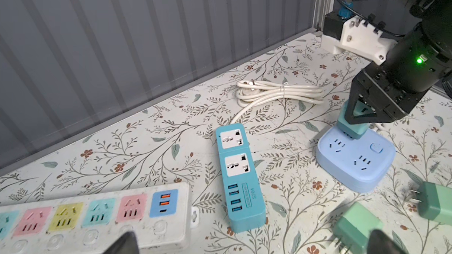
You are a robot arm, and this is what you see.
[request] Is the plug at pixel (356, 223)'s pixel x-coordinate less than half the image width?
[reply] No.
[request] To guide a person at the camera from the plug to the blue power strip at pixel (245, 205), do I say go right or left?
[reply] Left.
